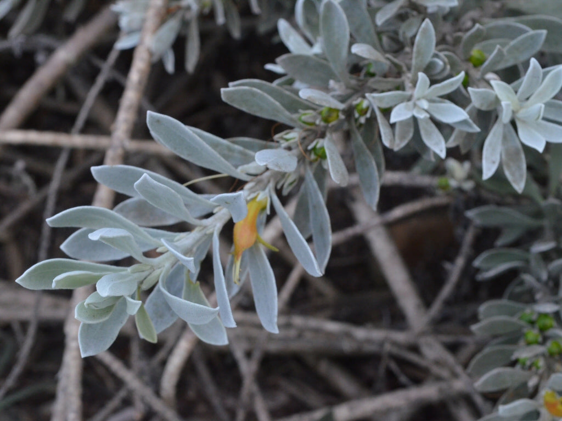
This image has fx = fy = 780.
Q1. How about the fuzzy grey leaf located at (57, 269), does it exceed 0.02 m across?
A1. nope

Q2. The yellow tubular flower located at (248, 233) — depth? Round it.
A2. 0.22 m

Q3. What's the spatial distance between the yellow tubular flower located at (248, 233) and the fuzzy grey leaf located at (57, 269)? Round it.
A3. 0.05 m

